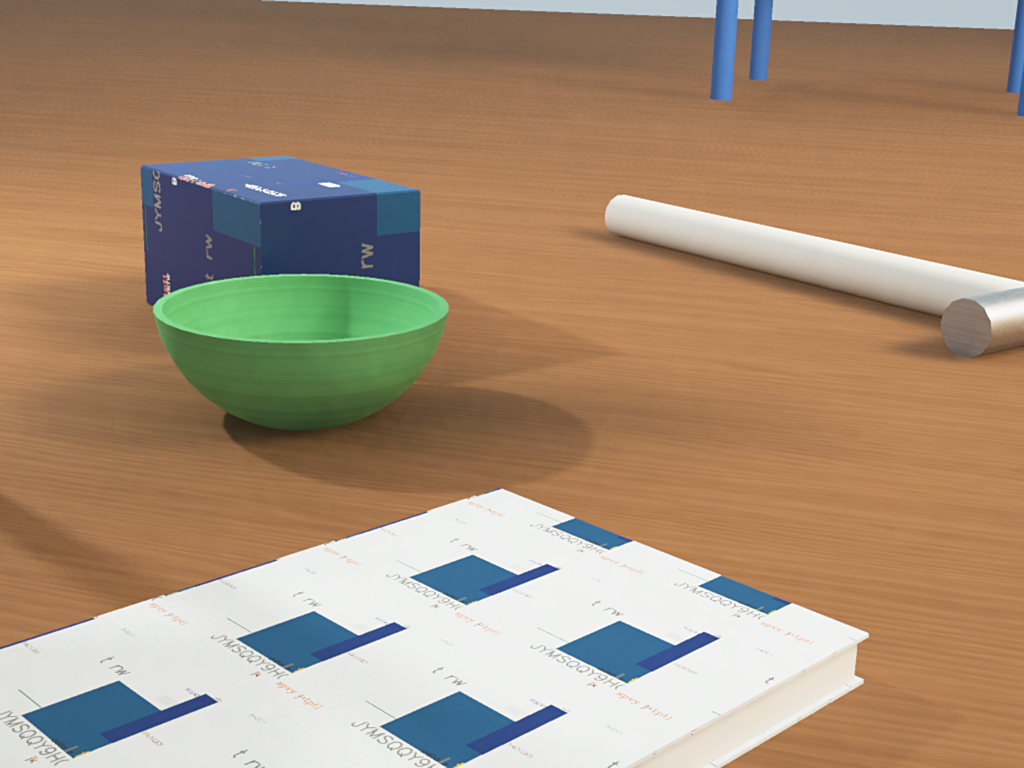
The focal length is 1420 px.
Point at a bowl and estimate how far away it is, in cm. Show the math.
Pixel: (301, 369)
Endpoints: (168, 352), (434, 352)
Apparent size = 434 - 168 = 266 px
Physical size ~ 9.3 cm
Distance from the camera = focal length * physical size / apparent size = 1420 * 9.3 / 266 = 49.6 cm
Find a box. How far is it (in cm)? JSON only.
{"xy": [273, 223], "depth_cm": 57.8}
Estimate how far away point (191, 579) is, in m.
0.385
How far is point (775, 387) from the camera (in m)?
0.578
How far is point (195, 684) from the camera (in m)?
0.303
